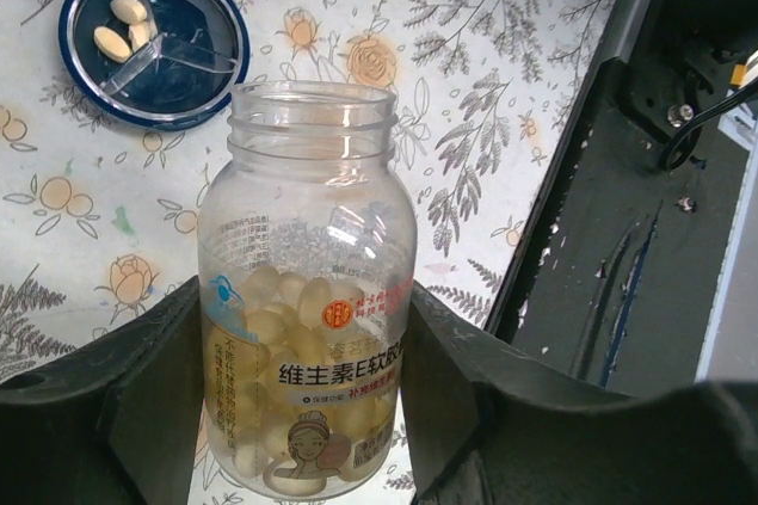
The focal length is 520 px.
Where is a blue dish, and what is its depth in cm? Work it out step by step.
Position in the image: (176, 93)
Endpoints: (62, 56), (247, 37)
Apparent size = sqrt((247 - 62)^2 + (56 - 37)^2) = 186 px
Actual size: about 7.5 cm
Distance = focal length * actual size / apparent size = 520 * 7.5 / 186 = 21.0 cm
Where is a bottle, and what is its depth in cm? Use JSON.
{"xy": [306, 217], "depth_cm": 10.1}
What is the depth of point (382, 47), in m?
0.260
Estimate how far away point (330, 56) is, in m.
0.249
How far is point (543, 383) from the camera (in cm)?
7.4
